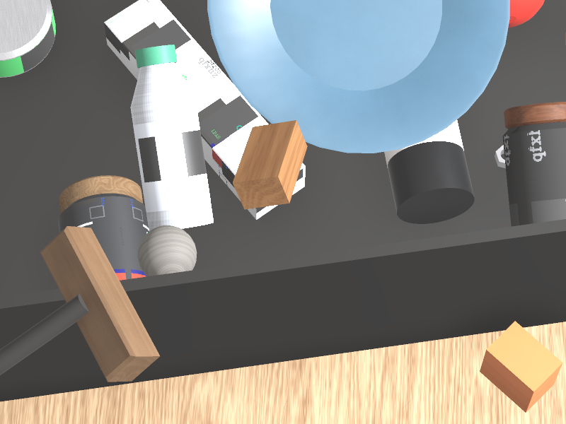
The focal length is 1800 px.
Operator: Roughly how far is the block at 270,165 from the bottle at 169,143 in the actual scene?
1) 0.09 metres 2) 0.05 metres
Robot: 1) 0.09 metres
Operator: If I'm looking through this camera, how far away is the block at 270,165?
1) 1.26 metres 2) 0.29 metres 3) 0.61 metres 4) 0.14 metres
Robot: 1) 1.26 metres
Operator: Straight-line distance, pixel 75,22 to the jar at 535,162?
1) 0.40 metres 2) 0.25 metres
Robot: 1) 0.40 metres
